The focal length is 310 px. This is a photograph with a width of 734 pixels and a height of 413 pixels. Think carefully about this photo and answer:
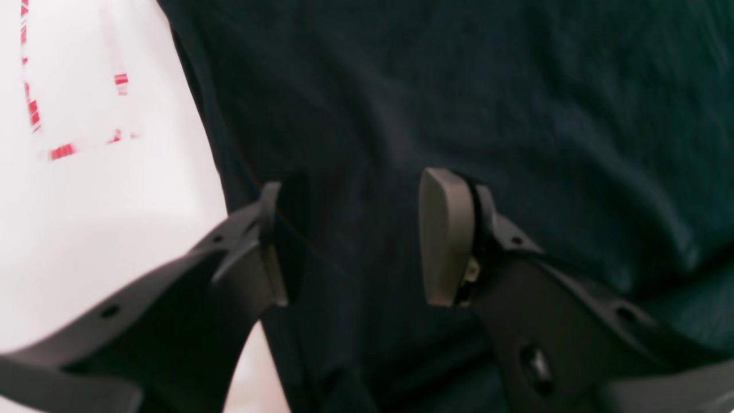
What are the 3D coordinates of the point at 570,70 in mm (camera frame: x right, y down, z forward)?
(124, -88, 194)

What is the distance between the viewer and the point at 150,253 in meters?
0.22

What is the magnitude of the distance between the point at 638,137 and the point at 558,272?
191 millimetres

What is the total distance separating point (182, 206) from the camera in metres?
0.21

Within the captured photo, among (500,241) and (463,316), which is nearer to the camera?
(500,241)

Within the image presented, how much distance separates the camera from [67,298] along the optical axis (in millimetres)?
229

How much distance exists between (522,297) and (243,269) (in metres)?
0.07

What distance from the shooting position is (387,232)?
0.20 metres

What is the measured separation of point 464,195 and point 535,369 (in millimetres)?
45

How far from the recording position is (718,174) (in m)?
0.19

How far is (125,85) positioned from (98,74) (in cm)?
2.2

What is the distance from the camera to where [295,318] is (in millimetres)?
214

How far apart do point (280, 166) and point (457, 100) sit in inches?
4.80

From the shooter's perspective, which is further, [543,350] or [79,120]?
[79,120]

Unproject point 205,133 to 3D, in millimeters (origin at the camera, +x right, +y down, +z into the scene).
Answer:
(-113, -51, 209)

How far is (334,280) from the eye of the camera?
20.9 centimetres

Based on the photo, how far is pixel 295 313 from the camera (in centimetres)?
21.4

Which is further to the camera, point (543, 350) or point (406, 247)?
point (406, 247)

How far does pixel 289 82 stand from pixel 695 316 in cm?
30.0

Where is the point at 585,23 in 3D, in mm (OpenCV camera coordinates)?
(132, -116, 192)

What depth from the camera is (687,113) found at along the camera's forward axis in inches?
7.55
